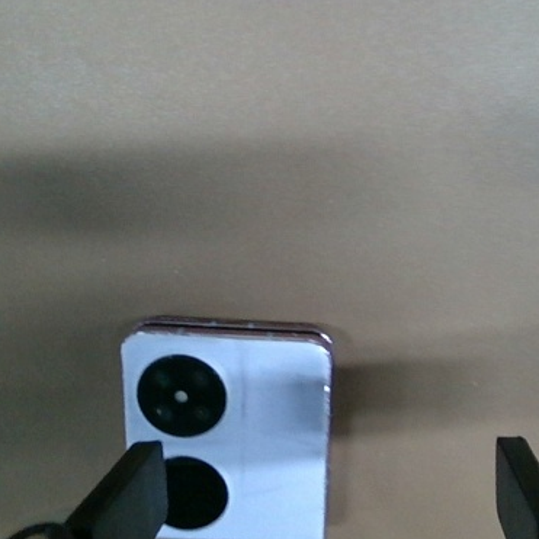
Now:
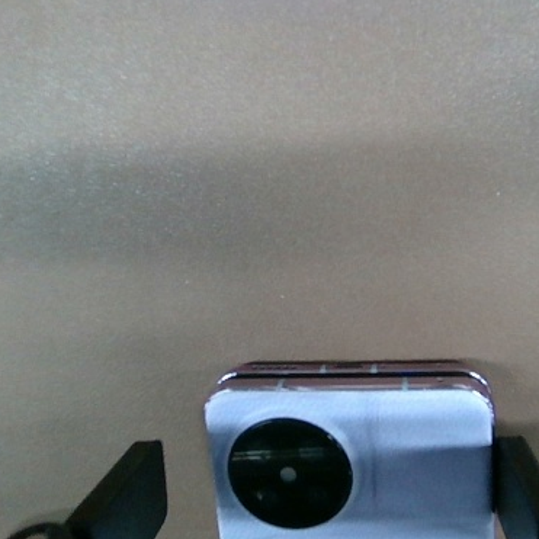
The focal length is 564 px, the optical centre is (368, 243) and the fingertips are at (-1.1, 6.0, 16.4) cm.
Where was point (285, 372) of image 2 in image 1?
[184, 323]
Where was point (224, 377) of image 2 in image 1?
[138, 324]
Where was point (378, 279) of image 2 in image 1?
[264, 258]
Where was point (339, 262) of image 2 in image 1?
[236, 242]
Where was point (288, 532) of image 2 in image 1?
[178, 439]
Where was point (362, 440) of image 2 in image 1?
[236, 374]
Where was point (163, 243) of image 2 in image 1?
[98, 222]
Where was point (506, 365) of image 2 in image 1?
[345, 327]
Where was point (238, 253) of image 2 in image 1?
[159, 231]
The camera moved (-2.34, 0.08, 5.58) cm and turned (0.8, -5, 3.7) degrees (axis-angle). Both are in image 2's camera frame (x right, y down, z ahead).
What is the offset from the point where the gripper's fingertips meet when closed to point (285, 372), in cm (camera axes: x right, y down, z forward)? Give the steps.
In image 1: (184, 323)
Lens distortion: small
Corrected for the turn = (184, 323) rotated by (-0.8, 5, -3.7) degrees = (242, 339)
Disparity in x = 242 - 285 = -43 px
Pixels from centre = 242 - 368 = -126 px
Depth = (focal length · move right - pixels from centre · move ahead) / disparity = (564 · (-2.34) - (-126) · 5.58) / (-43) = (-1319.76 - (-703.08)) / (-43) = -616.68 / (-43) = 14.3 cm
Right of the camera = (x - centre x) · depth / focal length = (285 - 368) · 14.3 / 564 = -2.1 cm
Down from the camera = (y - centre y) · depth / focal length = (372 - 243) · 14.3 / 564 = 3.3 cm
From the fingertips = (right, down, depth) - fingertips = (-2.1, 3.3, 14.3) - (-1.1, 6.0, 16.4) = (-1.0, -2.7, -2.1) cm
Between the fingers? no
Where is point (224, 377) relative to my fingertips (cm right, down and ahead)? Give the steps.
In image 1: (138, 324)
Lens distortion: small
Corrected for the turn = (138, 324) rotated by (-0.8, 5, -3.7) degrees = (199, 342)
Disparity in y = 342 - 377 = -35 px
Pixels from centre = 342 - 243 = 99 px
Depth = (focal length · move down - pixels from centre · move ahead) / disparity = (564 · 0.08 - 99 · 5.58) / (-35) = (45.12 - 552.42) / (-35) = -507.3 / (-35) = 14.5 cm
Right of the camera = (x - centre x) · depth / focal length = (224 - 368) · 14.5 / 564 = -3.7 cm
Down from the camera = (y - centre y) · depth / focal length = (377 - 243) · 14.5 / 564 = 3.4 cm
From the fingertips = (right, down, depth) - fingertips = (-3.7, 3.4, 14.5) - (-1.1, 6.0, 16.4) = (-2.6, -2.6, -1.9) cm
Between the fingers? no
